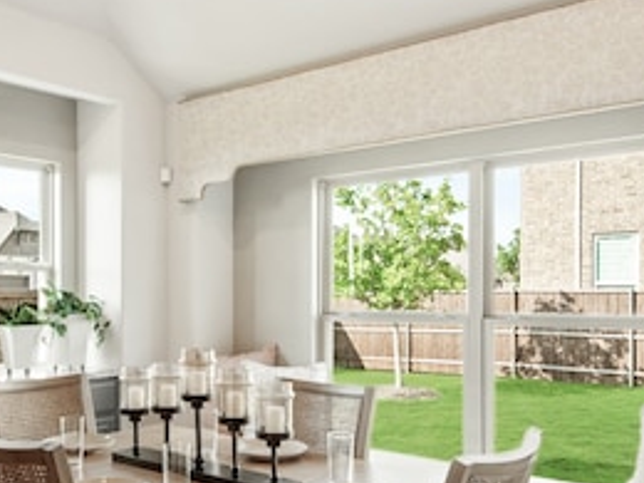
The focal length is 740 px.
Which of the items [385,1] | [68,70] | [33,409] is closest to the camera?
[33,409]

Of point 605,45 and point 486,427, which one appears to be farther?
point 486,427

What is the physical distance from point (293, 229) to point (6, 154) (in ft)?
5.53

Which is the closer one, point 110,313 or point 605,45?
point 605,45

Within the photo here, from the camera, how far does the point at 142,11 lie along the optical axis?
393 centimetres

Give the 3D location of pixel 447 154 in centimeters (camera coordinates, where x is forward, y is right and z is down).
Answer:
(385, 62, -42)

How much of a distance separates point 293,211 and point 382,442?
1.49 meters

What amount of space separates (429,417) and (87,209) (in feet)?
7.67

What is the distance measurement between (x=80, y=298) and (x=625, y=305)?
116 inches

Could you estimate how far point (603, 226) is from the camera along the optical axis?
133 inches

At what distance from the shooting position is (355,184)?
4.32 m

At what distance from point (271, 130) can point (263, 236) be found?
0.84 m

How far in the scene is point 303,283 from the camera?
4342mm

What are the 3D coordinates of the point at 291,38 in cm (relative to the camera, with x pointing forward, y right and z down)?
(372, -16, -96)

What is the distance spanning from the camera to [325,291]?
4.34 m

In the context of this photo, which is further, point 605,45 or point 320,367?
point 320,367

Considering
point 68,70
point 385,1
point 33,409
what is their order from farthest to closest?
point 68,70 → point 385,1 → point 33,409

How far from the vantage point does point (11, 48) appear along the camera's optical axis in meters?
3.73

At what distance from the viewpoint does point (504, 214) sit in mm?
3733

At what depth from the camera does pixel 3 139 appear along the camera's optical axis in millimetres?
4123

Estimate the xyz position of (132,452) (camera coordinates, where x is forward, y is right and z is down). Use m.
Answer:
(2.42, -0.65, 0.72)

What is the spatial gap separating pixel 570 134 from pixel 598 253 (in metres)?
0.54

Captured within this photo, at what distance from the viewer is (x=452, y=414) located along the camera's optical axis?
384 centimetres
